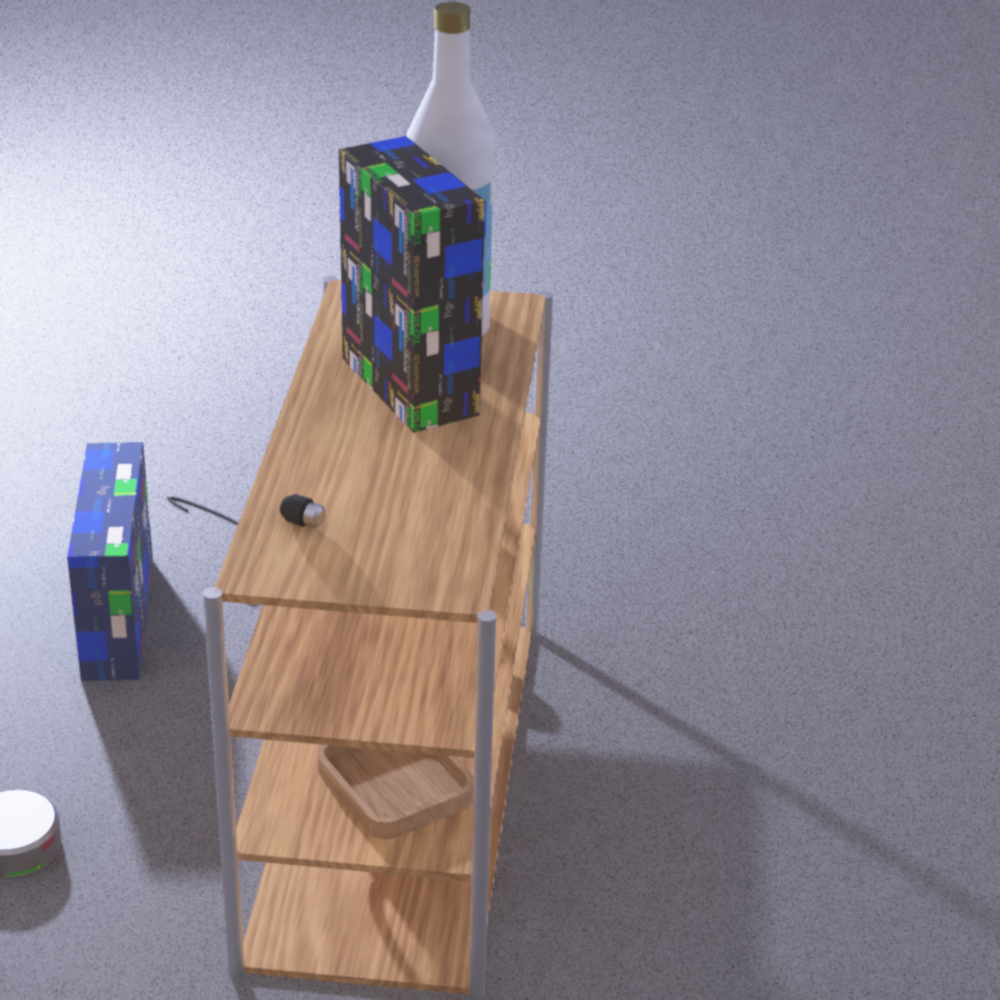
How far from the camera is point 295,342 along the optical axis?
2.68 m

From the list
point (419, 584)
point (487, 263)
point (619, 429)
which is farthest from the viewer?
point (619, 429)

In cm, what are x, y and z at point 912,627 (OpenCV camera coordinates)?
(43.9, 13.6, 220.0)

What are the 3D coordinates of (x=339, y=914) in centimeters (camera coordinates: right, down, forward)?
(-14.1, 36.5, 181.6)

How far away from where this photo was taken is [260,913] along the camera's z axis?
181.5 cm

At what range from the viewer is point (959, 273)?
288.7 centimetres

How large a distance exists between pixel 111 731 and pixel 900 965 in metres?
0.79

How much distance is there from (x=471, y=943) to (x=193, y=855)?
312mm

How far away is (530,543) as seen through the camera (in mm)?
2068

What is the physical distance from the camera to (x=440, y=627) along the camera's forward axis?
68.20 inches

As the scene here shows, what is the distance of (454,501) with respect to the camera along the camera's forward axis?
1654 mm

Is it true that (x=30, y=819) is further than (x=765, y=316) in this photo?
No

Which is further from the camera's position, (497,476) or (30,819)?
(30,819)

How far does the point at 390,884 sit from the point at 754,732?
41.9cm

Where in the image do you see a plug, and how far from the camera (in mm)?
[302,511], 1608 mm

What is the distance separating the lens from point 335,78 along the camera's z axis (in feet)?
11.20

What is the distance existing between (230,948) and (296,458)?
0.42 metres

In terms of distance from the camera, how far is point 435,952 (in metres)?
1.78
